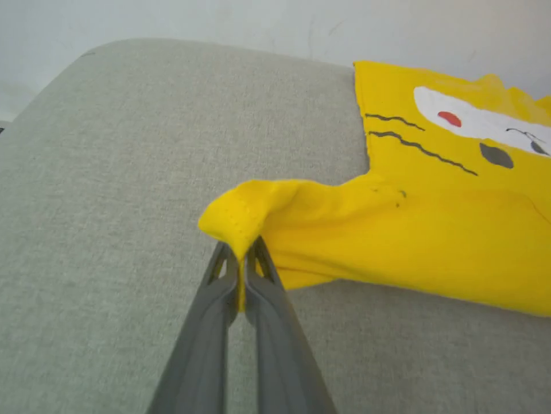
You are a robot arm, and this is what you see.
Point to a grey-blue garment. Not visible.
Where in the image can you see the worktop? x=57, y=230
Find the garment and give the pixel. x=458, y=230
